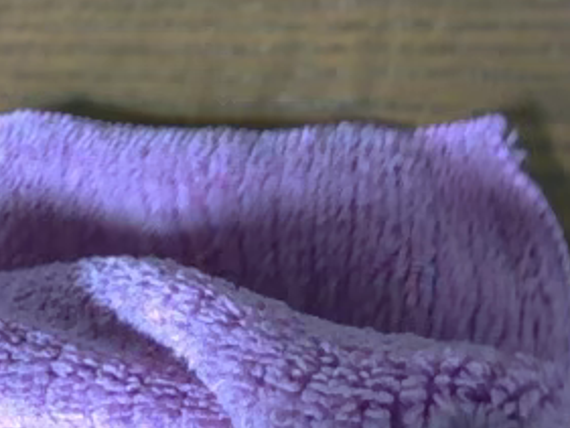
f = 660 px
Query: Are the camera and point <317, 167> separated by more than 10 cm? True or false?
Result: true
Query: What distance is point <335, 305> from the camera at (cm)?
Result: approximately 13.8 cm
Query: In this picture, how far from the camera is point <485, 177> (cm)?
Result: approximately 13.4 cm
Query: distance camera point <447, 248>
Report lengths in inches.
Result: approximately 5.2 in
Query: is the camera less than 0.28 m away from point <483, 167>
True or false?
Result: true
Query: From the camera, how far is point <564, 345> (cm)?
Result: approximately 12.1 cm
